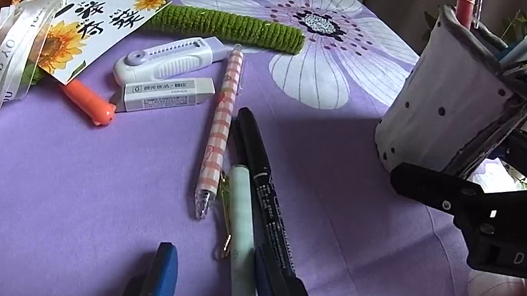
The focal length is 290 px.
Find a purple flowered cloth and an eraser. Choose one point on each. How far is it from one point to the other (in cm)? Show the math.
Purple flowered cloth: pixel (52, 191), depth ≈ 13.9 cm
Eraser: pixel (167, 95), depth ≈ 16.7 cm
Gap across the image ≈ 8.1 cm
Depth gap = 16.7 - 13.9 = 2.8 cm
Total distance = √(gap across the image² + depth gap²) = √(8.1² + 2.8²) = 8.6 cm
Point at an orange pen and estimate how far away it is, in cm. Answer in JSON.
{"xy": [88, 100], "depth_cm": 16.1}
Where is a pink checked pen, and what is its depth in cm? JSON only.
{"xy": [221, 124], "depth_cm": 15.8}
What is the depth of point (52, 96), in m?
0.177
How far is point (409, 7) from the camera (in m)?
0.576
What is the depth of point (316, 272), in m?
0.125
